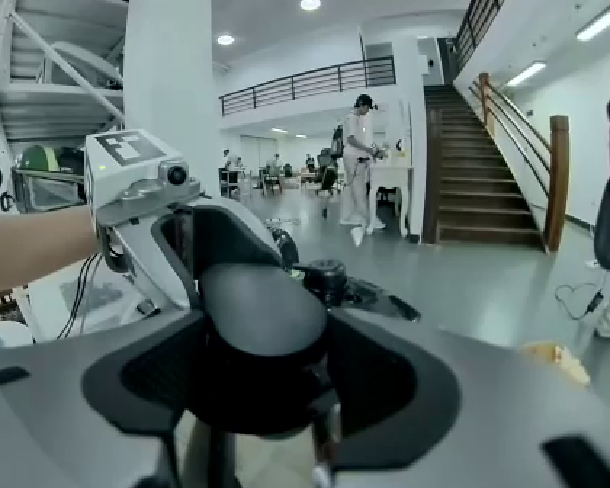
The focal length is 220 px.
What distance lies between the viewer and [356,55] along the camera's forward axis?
4.822 m

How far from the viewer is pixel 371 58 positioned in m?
4.753

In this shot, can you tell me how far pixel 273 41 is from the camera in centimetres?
480.2

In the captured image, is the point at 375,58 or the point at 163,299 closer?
the point at 163,299

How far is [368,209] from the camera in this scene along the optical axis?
2749 millimetres

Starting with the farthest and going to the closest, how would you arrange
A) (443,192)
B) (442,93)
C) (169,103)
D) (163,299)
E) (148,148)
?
(442,93)
(443,192)
(169,103)
(148,148)
(163,299)

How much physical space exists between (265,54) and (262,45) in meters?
0.299

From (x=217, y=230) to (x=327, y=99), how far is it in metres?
6.624

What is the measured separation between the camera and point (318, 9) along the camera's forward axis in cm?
377.3

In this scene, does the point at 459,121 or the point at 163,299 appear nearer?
the point at 163,299

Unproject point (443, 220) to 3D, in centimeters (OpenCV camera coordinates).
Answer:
(155.7, -21.5, 231.4)

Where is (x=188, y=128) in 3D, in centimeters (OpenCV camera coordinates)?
(-36.8, -36.2, 56.4)

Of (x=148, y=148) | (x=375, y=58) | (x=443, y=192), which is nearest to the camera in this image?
(x=148, y=148)

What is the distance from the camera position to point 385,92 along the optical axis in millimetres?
4864

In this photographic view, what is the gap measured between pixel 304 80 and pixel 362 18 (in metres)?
2.559

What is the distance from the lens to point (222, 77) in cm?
566.5

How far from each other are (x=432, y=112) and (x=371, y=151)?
82.0 centimetres

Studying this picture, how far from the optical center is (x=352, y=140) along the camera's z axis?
2372mm

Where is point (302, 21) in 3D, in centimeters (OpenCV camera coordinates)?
(22.6, -615.0, 423.3)

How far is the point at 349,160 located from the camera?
253.7 centimetres

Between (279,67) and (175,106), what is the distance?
6846 millimetres

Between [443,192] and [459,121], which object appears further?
[459,121]

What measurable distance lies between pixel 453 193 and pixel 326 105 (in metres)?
4.601
